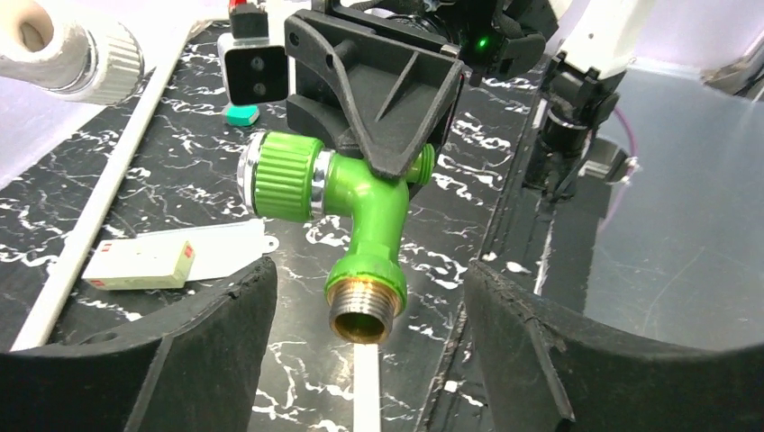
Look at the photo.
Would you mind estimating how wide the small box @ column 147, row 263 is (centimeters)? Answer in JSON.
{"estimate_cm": 6.0}
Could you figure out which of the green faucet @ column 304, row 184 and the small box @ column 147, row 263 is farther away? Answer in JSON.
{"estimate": "small box"}
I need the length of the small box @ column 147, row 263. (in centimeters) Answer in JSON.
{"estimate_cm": 11.8}
